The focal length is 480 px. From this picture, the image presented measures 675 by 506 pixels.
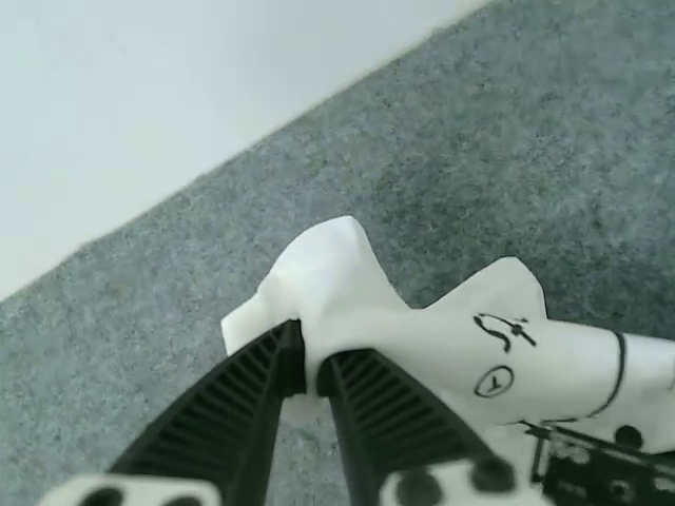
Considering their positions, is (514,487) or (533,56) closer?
(514,487)

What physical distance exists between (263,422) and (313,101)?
0.31 m

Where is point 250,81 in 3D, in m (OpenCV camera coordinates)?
(-0.059, -0.119, 0.327)

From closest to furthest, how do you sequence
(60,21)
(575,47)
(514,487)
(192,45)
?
(514,487), (60,21), (192,45), (575,47)

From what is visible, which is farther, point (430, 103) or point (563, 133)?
point (430, 103)

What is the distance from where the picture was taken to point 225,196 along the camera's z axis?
362 mm

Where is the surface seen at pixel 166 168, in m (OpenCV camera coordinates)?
(-0.126, -0.064, 0.355)

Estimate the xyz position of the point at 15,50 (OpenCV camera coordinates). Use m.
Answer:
(-0.166, -0.106, 0.245)

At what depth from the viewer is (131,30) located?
0.867 feet

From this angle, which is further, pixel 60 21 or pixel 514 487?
pixel 60 21

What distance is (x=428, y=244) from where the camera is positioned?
0.31 meters

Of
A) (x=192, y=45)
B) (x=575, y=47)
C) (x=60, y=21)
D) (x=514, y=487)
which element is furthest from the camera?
(x=575, y=47)

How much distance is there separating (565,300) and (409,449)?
223 mm

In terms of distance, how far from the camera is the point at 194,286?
1.122 ft

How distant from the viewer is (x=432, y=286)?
297mm

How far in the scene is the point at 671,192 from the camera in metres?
0.28

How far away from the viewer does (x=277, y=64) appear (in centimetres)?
32.6

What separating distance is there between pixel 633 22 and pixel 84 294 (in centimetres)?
43.8

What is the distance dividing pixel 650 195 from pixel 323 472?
0.25m

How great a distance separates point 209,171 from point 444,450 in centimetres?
32.9

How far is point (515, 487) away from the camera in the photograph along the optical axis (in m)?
0.07

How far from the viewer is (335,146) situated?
351 mm

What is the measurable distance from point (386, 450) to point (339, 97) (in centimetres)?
32.0
